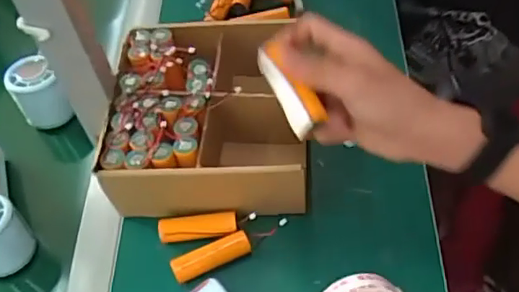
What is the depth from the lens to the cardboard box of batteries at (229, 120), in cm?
53.3
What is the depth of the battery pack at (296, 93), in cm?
37.7
